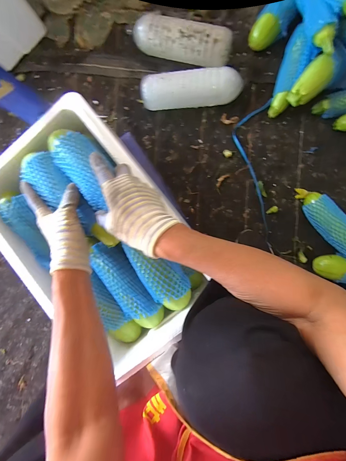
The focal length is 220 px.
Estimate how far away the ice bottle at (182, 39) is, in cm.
58.6
